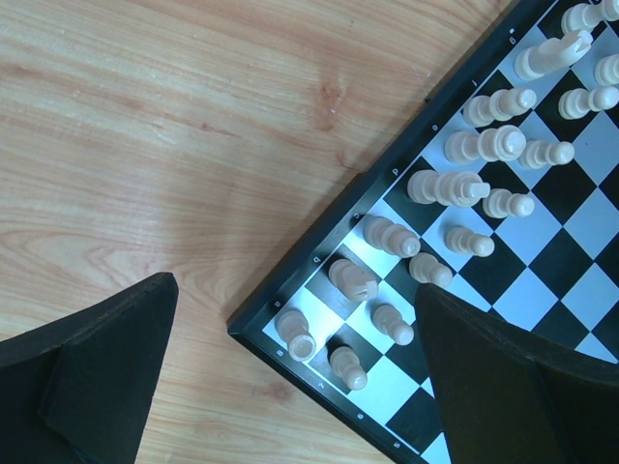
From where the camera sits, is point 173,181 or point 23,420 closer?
point 23,420

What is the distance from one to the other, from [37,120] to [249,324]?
0.149 meters

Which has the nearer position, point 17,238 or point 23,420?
point 23,420

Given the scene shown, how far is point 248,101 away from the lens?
8.70 inches

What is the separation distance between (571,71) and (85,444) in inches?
11.02

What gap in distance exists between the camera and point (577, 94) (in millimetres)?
230

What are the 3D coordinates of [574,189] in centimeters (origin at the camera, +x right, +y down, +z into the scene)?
(15.4, -2.5, 24.7)

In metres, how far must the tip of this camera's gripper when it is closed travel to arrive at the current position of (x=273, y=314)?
0.080

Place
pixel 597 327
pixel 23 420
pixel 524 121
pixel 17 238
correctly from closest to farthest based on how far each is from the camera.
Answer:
pixel 23 420
pixel 17 238
pixel 524 121
pixel 597 327

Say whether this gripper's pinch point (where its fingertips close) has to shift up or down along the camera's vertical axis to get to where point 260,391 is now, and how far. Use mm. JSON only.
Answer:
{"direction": "down", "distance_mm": 74}

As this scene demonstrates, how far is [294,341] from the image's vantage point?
19.6 centimetres

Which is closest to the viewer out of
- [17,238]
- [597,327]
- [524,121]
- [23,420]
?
[23,420]

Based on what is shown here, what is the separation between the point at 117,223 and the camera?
0.710 feet

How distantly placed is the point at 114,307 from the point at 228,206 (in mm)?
125

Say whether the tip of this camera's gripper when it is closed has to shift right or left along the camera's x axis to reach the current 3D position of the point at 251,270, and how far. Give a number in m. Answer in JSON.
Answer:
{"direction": "left", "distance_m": 0.027}

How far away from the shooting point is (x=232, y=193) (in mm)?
226

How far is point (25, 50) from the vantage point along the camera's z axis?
7.77 inches

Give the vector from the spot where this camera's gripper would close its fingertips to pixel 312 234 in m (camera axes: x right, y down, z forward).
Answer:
(0.007, -0.019, 0.077)

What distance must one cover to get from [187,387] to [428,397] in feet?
0.466

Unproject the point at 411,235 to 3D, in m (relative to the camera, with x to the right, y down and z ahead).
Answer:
(0.046, 0.002, 0.190)

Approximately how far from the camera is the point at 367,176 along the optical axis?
225mm

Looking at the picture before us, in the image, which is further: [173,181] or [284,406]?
[284,406]

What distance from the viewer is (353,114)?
0.233m

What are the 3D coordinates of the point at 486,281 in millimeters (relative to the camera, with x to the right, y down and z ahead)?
(102, 29, 244)

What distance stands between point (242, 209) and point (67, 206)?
90mm

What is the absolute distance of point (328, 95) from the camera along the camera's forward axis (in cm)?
22.9

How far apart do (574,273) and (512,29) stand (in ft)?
0.477
